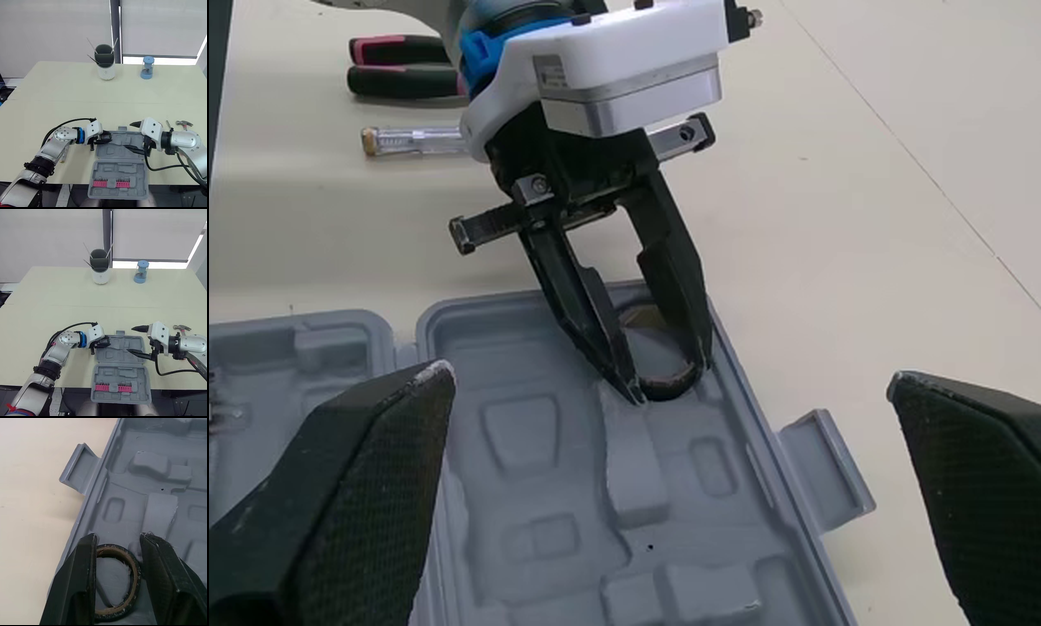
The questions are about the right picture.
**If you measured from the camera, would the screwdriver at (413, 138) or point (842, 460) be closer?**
Point (842, 460).

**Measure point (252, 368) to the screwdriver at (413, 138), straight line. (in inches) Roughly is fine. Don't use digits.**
Six inches.

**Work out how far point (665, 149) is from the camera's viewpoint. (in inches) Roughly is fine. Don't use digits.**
Nine inches.

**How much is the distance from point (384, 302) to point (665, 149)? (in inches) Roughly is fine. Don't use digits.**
Five inches.

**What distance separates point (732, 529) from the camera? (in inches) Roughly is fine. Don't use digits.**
Eight inches.

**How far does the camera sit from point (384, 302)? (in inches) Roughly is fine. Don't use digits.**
Eleven inches.

